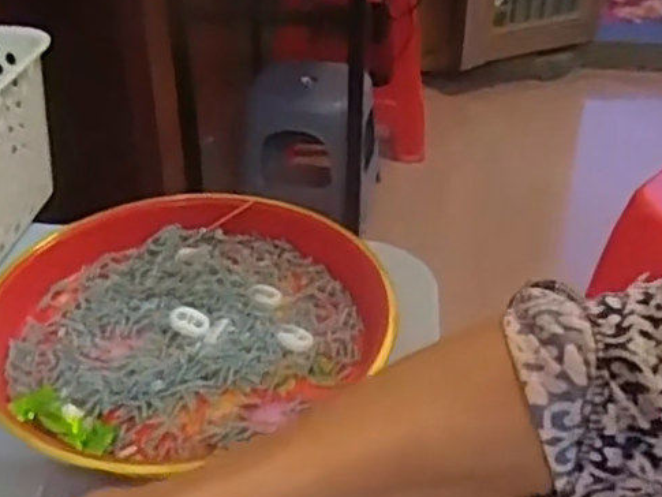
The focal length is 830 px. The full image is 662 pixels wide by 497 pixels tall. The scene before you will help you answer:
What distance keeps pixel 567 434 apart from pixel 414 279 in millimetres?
223

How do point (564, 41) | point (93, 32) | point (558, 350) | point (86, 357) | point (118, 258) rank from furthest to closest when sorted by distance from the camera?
1. point (564, 41)
2. point (93, 32)
3. point (118, 258)
4. point (86, 357)
5. point (558, 350)

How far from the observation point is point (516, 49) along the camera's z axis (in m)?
2.73

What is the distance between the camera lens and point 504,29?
2669mm

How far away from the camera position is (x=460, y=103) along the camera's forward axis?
270.8 cm

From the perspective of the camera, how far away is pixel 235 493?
0.875ft

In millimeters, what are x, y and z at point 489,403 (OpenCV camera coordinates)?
(58, 57, 306)

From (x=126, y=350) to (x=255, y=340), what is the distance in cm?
7.2

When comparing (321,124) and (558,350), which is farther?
(321,124)

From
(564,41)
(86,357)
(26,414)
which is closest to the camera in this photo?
(26,414)

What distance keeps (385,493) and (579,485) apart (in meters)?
0.07

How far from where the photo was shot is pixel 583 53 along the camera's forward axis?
2747 millimetres

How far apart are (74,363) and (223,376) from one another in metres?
0.08

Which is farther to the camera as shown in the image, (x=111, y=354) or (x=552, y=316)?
(x=111, y=354)

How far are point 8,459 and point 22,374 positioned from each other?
5.3cm

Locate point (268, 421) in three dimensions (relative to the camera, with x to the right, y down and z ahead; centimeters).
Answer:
(-3.1, 8.5, 40.7)

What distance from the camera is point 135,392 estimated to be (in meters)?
0.41

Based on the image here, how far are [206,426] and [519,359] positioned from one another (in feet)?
0.56

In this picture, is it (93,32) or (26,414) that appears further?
(93,32)

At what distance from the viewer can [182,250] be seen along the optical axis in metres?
0.52

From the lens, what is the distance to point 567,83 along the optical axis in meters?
2.78

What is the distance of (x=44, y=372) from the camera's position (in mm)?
434

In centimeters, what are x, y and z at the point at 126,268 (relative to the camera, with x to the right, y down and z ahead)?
(-12.5, 1.2, 50.0)
